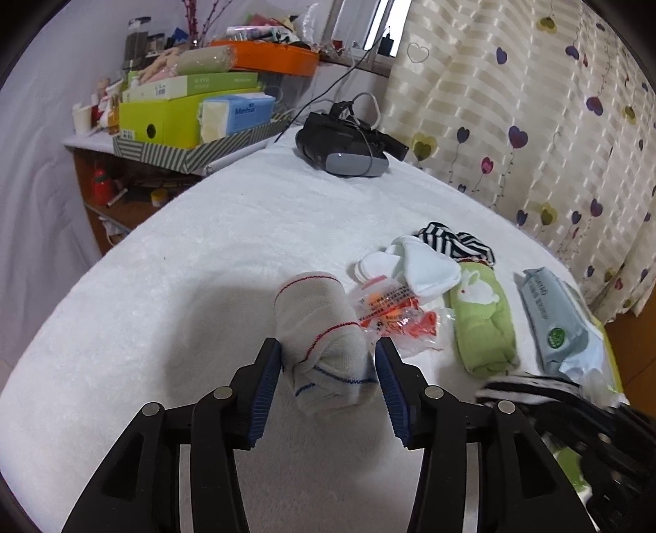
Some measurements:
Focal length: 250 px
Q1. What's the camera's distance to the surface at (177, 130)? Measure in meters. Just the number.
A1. 0.288

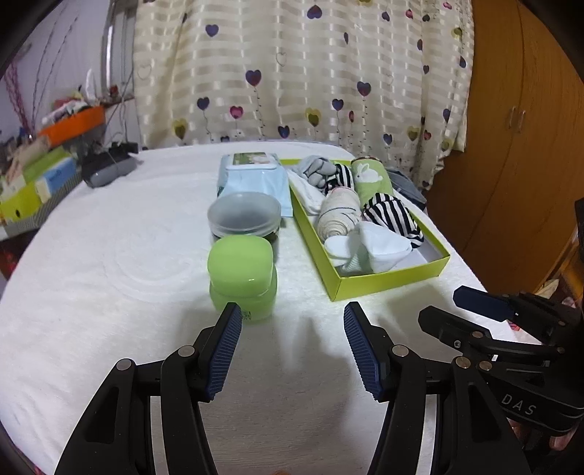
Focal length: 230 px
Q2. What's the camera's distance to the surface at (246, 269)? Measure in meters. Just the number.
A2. 0.150

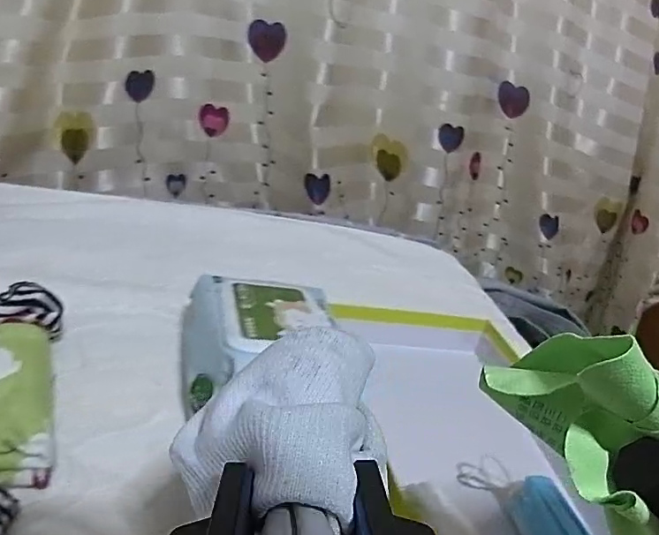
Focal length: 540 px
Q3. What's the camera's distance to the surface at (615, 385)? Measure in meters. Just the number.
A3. 0.119

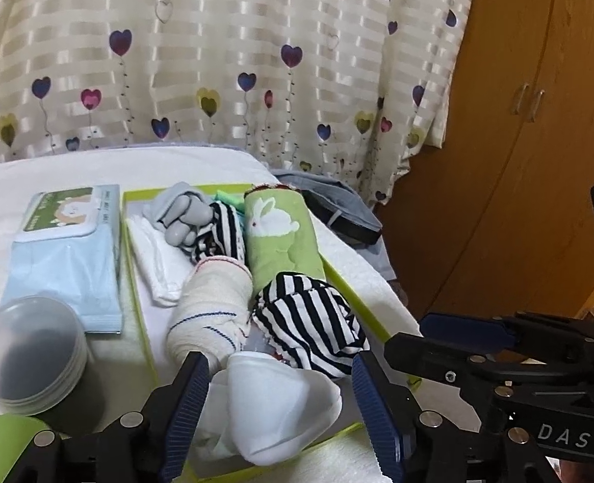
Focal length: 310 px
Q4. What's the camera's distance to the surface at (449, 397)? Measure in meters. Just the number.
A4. 0.209

